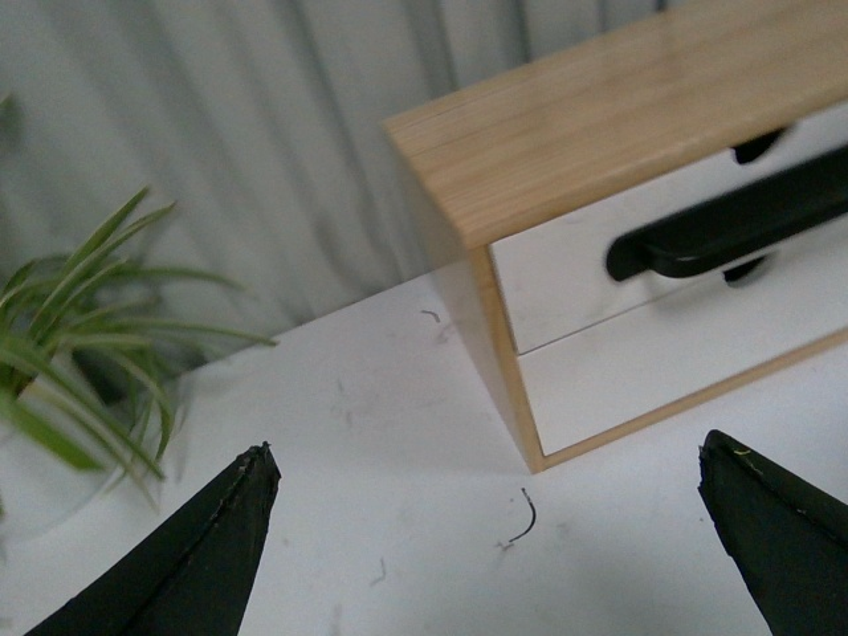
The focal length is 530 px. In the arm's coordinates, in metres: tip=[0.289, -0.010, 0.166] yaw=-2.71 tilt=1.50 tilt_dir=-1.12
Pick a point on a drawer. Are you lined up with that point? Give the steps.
Drawer: pixel (557, 273)
Going straight down, the gripper lands: below the image
Gap right in the image ≈ 0.045 m
Gap up in the image ≈ 0.182 m
Image right, in the arm's axes = (cos(yaw), sin(yaw)) = (cos(-2.71), sin(-2.71)) = (-0.908, -0.418)
Image up, in the arm's axes = (-sin(yaw), cos(yaw)) = (0.418, -0.908)
Move = gap right * image right + gap up * image up = 0.045 * (-0.908, -0.418) + 0.182 * (0.418, -0.908) = (0.035, -0.184) m
Target = tip + move = (0.289, -0.010) + (0.035, -0.184) = (0.324, -0.194) m
Distance to move = sqrt(0.035^2 + (-0.184)^2) = 0.187 m
Lined up (within 0.02 m)? 0.187 >= 0.02, so no
